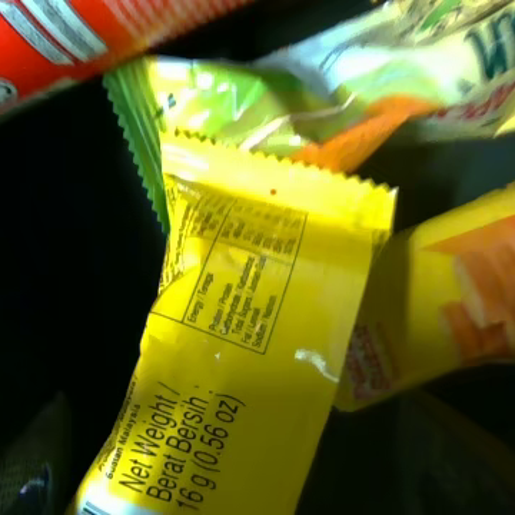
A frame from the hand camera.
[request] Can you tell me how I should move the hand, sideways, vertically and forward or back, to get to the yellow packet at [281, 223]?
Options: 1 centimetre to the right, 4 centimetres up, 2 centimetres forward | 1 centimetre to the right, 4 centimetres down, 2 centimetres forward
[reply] 1 centimetre to the right, 4 centimetres up, 2 centimetres forward
